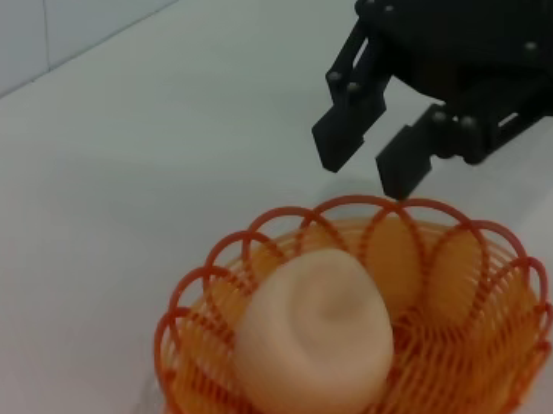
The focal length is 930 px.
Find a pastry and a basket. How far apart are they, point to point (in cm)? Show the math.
Pastry: pixel (313, 338), depth: about 33.4 cm
Basket: pixel (460, 391), depth: about 36.0 cm
Difference across the image: about 6.4 cm
Depth difference = 36.0 - 33.4 = 2.6 cm
Distance = sqrt(difference across the image^2 + depth difference^2) = sqrt(6.4^2 + 2.6^2) = 6.9 cm
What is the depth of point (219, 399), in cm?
34.5
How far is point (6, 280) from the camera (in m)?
0.441
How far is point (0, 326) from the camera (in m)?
0.410
